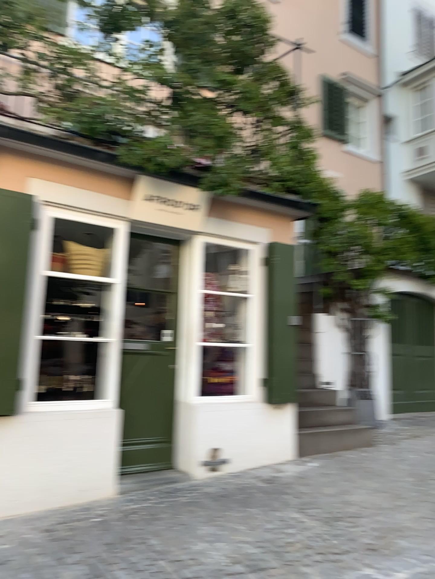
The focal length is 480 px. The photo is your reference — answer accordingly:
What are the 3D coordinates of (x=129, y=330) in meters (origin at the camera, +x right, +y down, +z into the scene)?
(-0.83, 0.45, 4.57)

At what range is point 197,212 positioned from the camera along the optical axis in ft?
15.3

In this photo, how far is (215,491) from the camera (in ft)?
13.2

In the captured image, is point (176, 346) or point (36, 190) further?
point (176, 346)

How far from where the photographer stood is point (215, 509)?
3664 mm

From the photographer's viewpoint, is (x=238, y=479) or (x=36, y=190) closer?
(x=36, y=190)

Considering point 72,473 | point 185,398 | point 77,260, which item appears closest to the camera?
point 72,473

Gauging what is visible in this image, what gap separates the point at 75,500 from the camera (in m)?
3.74

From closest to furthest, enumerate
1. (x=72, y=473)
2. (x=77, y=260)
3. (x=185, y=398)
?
(x=72, y=473) < (x=77, y=260) < (x=185, y=398)

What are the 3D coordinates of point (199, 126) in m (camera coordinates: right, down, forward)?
(-0.16, -1.44, 4.42)

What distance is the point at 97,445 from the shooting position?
3961 mm

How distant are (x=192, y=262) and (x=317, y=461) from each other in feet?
7.86

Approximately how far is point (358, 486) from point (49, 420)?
2689 mm

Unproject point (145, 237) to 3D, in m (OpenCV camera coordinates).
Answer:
(-0.71, -0.46, 4.82)

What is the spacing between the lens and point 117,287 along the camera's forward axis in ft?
14.0

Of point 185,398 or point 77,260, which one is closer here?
point 77,260

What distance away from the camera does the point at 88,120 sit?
12.6ft

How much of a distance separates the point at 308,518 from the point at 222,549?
2.68 feet

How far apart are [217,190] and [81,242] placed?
1.33 m

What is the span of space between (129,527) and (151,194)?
2715mm

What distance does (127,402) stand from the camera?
4.50m

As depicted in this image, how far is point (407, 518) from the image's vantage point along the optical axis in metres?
3.62

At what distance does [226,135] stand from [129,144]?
94cm
